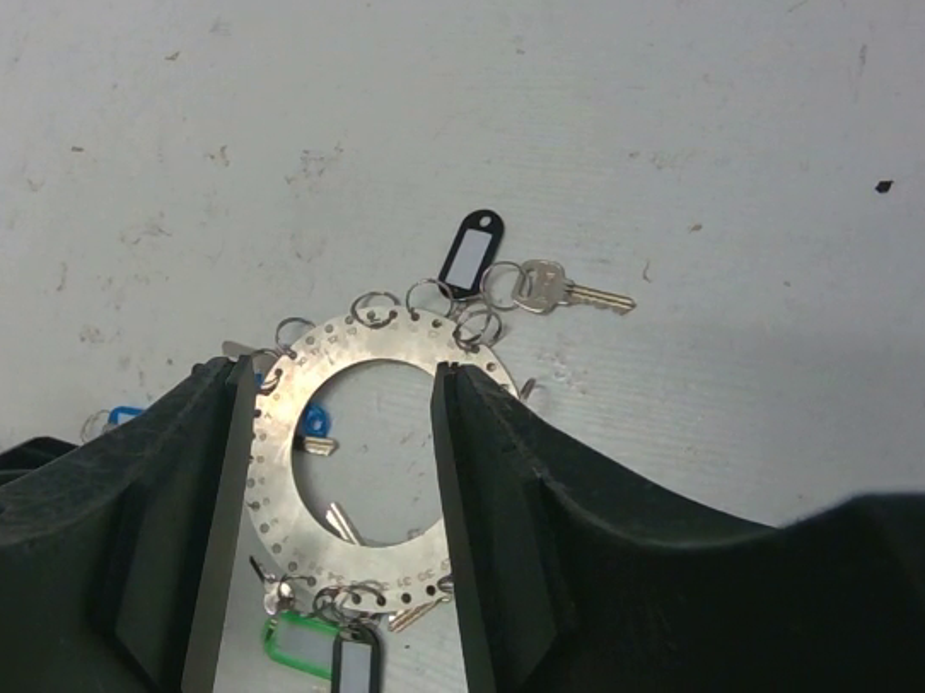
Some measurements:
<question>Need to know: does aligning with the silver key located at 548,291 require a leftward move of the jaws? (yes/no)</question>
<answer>No.</answer>
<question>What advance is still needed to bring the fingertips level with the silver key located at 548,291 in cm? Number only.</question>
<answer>13.3</answer>
